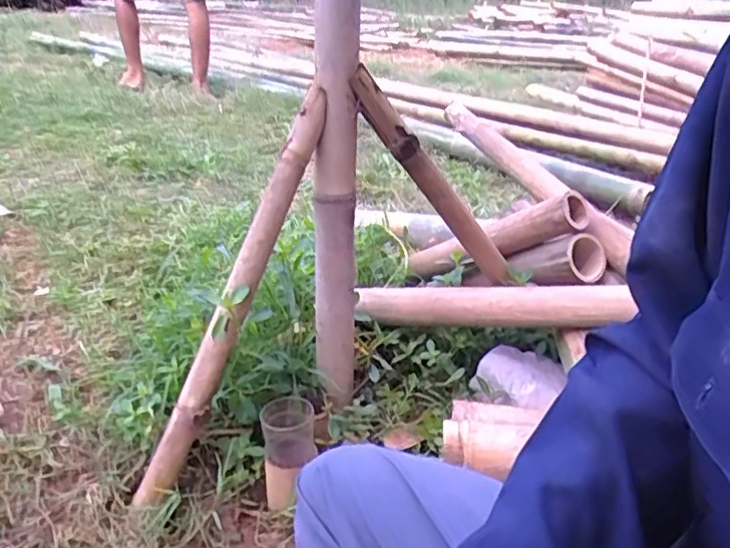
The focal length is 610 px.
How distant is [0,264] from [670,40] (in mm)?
2232

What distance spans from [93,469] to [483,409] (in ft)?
1.732

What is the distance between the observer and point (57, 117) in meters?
2.017

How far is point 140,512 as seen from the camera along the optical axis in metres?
0.727

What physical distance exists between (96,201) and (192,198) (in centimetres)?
21.5

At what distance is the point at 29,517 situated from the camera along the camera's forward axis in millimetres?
745

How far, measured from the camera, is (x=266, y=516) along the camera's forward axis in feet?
2.599

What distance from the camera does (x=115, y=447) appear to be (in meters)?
0.809

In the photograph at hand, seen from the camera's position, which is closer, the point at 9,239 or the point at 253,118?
the point at 9,239

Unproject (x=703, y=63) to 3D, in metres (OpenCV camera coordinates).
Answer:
(1.176, -0.730, 2.125)

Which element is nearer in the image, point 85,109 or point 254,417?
point 254,417

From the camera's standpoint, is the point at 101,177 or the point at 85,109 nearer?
the point at 101,177

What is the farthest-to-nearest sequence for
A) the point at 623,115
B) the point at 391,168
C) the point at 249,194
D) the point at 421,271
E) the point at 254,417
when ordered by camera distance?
1. the point at 623,115
2. the point at 391,168
3. the point at 249,194
4. the point at 421,271
5. the point at 254,417

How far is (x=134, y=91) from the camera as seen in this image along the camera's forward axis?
7.278 feet

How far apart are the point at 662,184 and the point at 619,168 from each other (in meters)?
1.881

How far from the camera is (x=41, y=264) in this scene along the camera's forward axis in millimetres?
1181

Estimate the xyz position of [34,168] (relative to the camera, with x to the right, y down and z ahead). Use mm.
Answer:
(-882, -283, 1633)

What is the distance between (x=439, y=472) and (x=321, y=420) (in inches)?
14.64

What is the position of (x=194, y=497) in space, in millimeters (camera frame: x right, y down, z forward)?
(-215, 280, 768)

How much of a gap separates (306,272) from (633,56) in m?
1.842

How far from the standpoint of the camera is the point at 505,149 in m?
1.131

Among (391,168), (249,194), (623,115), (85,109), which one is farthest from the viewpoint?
(623,115)

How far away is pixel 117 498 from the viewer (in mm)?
768
